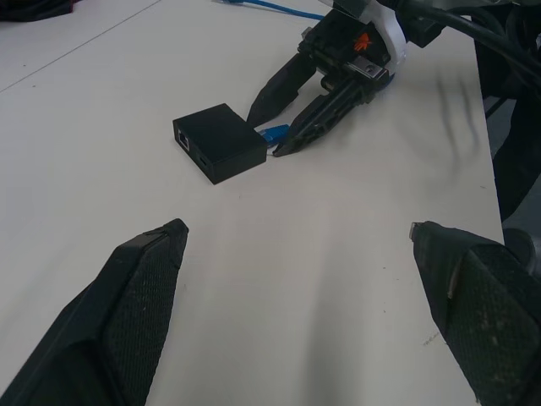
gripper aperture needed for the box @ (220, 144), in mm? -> 49mm
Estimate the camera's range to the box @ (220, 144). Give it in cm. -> 23.1cm
